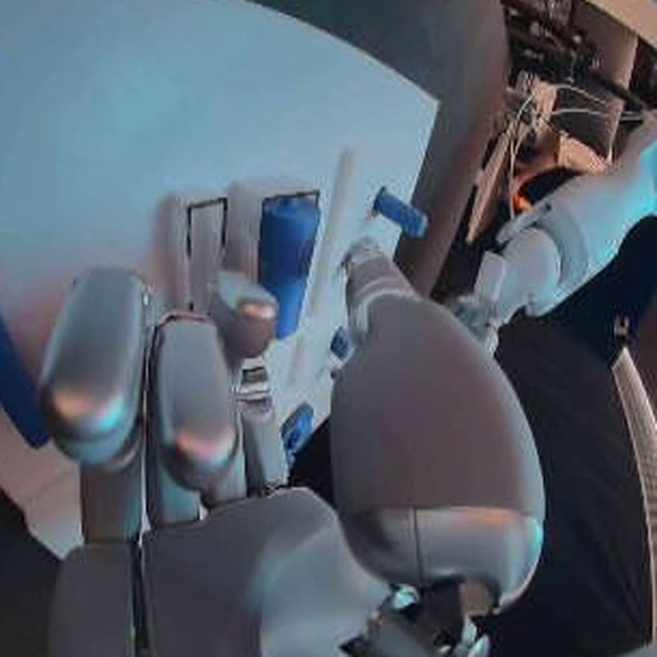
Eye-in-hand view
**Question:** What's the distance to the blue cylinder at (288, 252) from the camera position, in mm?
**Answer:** 134 mm.

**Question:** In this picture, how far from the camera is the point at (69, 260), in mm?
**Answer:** 76 mm.

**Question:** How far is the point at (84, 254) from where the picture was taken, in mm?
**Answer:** 80 mm.

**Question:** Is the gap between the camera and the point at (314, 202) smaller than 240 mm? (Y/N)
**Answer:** Y.

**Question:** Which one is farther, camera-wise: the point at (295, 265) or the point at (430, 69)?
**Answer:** The point at (430, 69).

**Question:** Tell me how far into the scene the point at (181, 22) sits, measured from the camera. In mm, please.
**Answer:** 72 mm.

